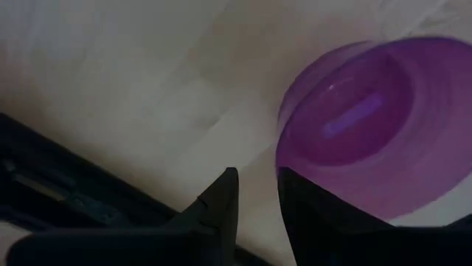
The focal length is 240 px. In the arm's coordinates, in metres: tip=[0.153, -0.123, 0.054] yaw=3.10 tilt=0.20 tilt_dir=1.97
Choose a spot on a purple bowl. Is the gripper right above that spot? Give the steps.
Purple bowl: at (376, 126)
Where the gripper would land: (245, 117)
Offset right in the image ~ 0.092 m
Offset up in the image ~ -0.008 m
Image right, in the arm's axes = (cos(yaw), sin(yaw)) = (cos(3.10), sin(3.10)) = (-0.999, 0.042)
Image up, in the arm's axes = (-sin(yaw), cos(yaw)) = (-0.042, -0.999)
Move = offset right * image right + offset up * image up = 0.092 * (-0.999, 0.042) + (-0.008) * (-0.042, -0.999) = (-0.092, 0.012) m
Goal = tip + move = (0.153, -0.123) + (-0.092, 0.012) = (0.061, -0.111) m
Distance to move = sqrt((-0.092)**2 + 0.012**2) = 0.093 m
Lined up (within 0.02 m)? 0.093 >= 0.02, so no
